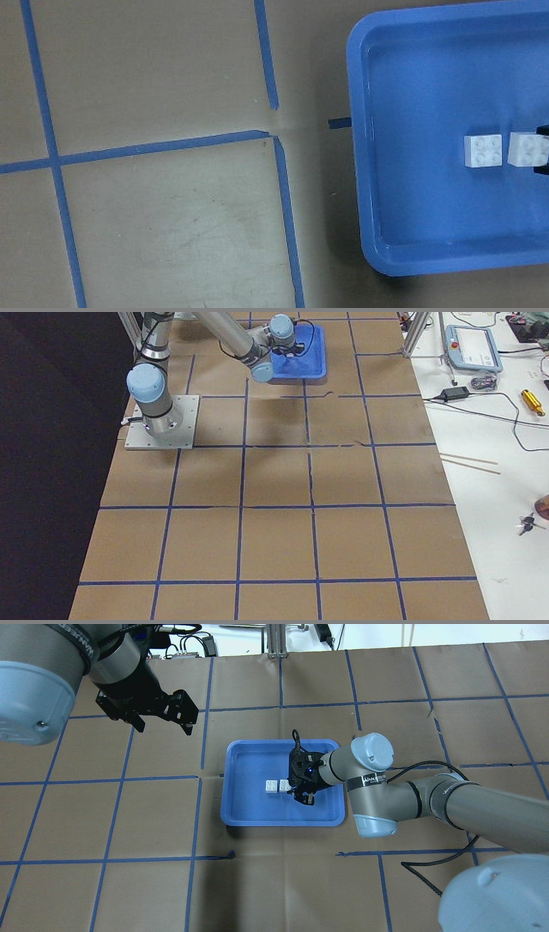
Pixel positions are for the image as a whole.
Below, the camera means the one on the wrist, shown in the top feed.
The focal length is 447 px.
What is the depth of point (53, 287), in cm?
49.2
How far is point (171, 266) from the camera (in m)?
0.491
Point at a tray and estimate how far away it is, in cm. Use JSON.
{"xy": [415, 133], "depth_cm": 47.6}
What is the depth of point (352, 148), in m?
0.478
